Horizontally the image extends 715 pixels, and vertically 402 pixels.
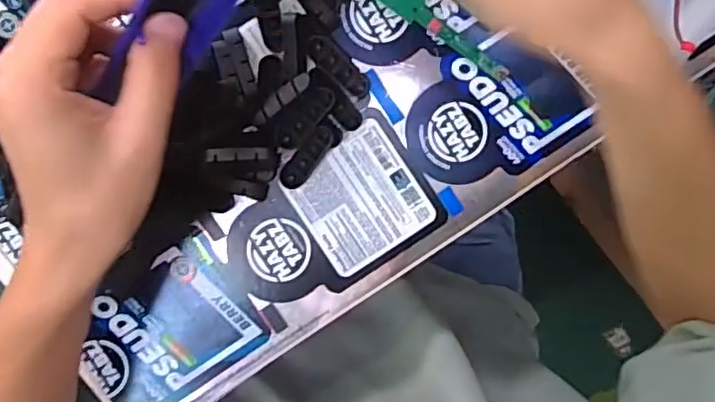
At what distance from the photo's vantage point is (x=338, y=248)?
41.8 centimetres

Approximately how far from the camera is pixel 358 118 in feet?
1.340

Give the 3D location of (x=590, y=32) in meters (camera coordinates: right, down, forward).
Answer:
(0.094, -0.068, 0.239)

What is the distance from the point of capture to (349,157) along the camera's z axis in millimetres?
414

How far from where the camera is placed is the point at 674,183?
0.285 metres

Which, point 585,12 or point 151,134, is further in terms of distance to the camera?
point 151,134

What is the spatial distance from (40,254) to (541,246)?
1.087 m

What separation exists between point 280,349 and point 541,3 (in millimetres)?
290

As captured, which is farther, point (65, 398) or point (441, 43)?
point (441, 43)

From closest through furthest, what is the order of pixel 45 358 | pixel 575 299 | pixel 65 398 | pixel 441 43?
1. pixel 45 358
2. pixel 65 398
3. pixel 441 43
4. pixel 575 299

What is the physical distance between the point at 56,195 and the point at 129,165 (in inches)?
1.27

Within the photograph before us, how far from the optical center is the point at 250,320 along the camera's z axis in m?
0.421

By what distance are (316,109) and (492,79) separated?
12.2 cm

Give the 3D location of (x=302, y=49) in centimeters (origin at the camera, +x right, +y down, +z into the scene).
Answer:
(-3.6, -9.9, 39.7)

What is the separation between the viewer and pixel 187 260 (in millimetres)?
420

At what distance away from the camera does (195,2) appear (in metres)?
0.284

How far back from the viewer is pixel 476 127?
0.412 metres

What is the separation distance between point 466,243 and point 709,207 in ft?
1.157

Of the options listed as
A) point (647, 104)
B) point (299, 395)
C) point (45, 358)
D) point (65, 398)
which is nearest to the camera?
point (647, 104)

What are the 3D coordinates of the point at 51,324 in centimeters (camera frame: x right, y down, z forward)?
(-14.7, 6.0, 30.3)

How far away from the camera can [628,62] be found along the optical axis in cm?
25.0

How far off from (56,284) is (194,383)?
0.160 metres

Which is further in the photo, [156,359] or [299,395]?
[299,395]
